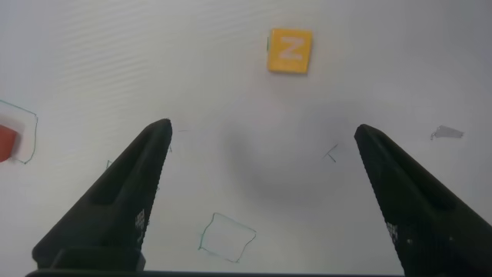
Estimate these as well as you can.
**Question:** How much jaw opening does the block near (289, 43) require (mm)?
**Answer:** 30 millimeters

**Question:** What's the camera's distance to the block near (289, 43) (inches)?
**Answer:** 7.2 inches

